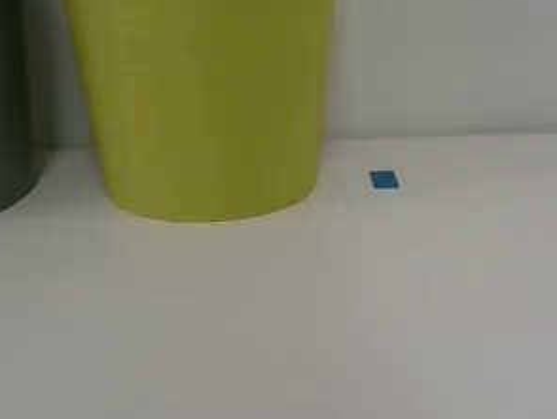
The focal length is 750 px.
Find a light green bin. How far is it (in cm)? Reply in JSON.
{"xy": [199, 10], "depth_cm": 43.3}
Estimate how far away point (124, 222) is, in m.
0.504
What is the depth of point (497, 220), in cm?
48.9
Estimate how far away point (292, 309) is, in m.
0.394
